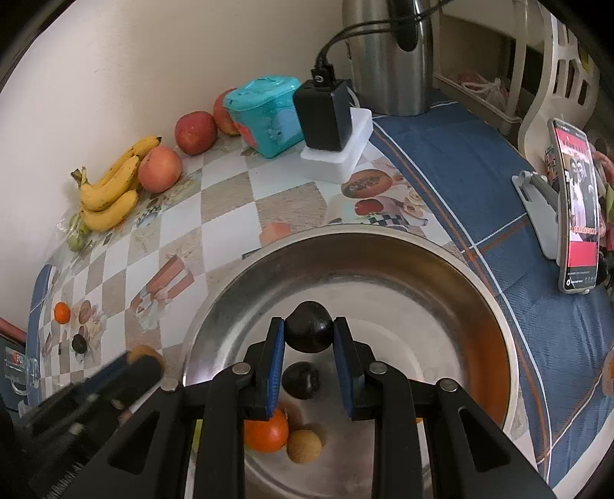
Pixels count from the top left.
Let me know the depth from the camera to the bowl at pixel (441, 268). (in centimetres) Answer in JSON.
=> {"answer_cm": 14.0}
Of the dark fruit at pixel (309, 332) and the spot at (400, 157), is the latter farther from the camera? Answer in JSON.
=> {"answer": true}
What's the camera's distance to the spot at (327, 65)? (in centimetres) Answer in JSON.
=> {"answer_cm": 14.0}
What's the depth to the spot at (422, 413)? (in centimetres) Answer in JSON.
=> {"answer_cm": 6.5}
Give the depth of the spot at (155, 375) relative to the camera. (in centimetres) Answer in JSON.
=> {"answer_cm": 9.9}
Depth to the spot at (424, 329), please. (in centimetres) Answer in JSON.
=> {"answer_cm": 14.9}
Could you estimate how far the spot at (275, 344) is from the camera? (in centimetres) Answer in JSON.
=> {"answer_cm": 9.6}
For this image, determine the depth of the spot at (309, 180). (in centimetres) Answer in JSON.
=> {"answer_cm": 23.8}
